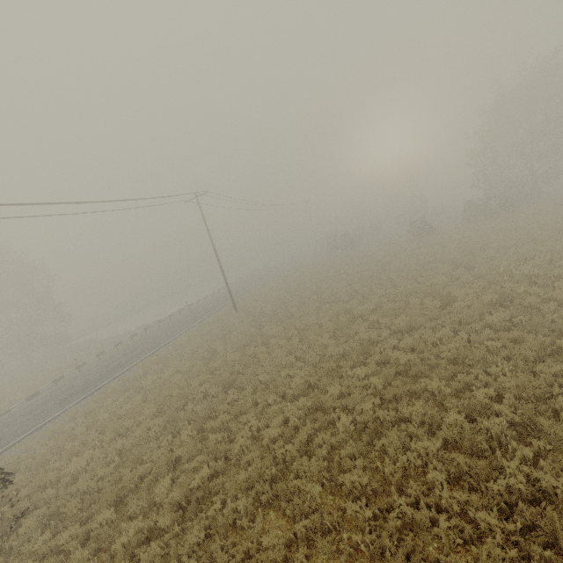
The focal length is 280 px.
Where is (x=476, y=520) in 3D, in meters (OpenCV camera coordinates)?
(3.63, 4.45, 5.25)

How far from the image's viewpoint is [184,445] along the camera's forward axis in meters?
9.47

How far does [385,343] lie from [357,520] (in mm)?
7217

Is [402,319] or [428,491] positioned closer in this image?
[428,491]

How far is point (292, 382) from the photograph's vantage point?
12.3 metres

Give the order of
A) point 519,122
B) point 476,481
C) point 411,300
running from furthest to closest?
point 519,122, point 411,300, point 476,481

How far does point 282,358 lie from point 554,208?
2955 cm

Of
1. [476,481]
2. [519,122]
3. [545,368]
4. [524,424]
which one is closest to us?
[476,481]

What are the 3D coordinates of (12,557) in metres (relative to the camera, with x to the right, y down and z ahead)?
(-7.28, 7.47, 7.62)

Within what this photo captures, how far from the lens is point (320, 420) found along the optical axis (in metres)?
8.75

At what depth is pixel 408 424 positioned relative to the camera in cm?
755

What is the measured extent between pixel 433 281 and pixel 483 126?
29.0 metres

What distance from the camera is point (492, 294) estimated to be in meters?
12.6

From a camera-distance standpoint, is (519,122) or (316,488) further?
(519,122)

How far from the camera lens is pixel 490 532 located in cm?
473

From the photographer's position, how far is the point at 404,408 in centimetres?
815

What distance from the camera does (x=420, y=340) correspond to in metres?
11.6

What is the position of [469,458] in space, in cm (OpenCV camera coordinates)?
(416, 393, 623)

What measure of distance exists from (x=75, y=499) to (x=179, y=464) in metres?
3.38

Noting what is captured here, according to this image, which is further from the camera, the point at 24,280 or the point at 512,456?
the point at 24,280

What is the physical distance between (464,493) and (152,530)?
24.3 feet

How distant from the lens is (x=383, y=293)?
19.0 meters
